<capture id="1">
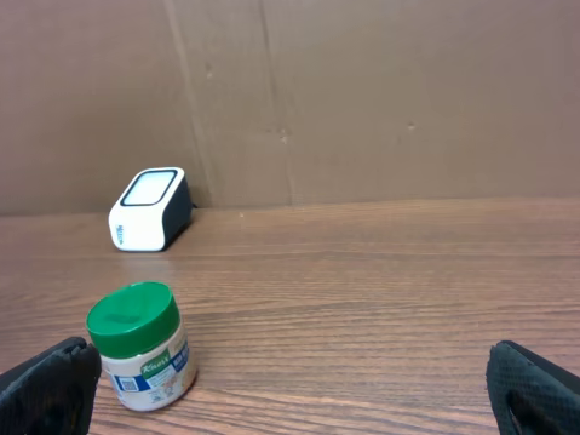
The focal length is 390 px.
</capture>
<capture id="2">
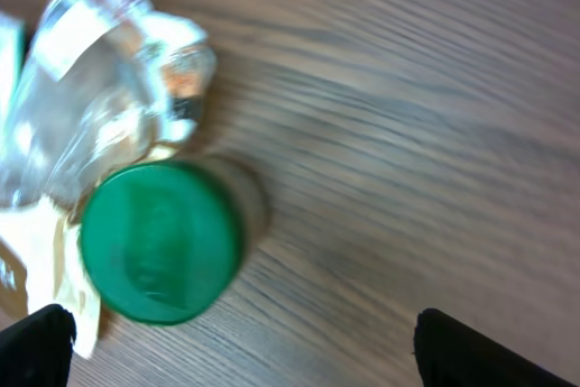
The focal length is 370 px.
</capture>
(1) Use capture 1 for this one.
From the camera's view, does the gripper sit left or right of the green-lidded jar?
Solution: right
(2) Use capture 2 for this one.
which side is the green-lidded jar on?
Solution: left
